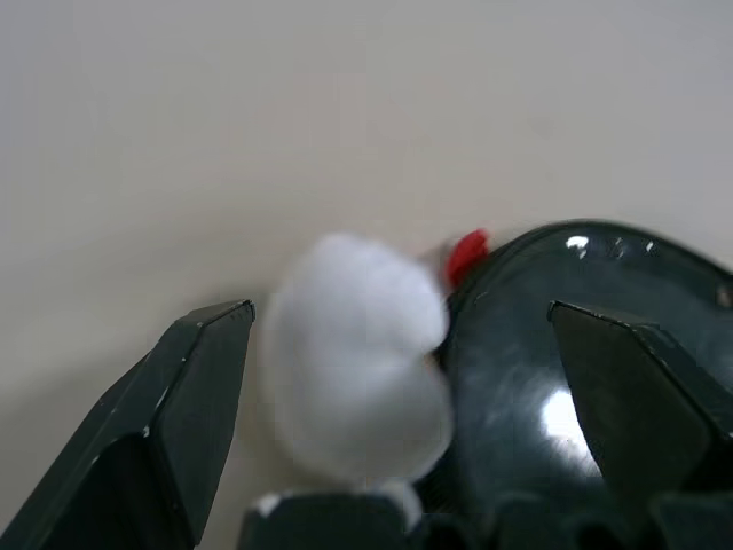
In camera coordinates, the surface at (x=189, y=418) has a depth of 6.7 centimetres.
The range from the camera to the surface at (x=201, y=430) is 7.1 centimetres.
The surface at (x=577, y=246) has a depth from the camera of 15.8 centimetres.
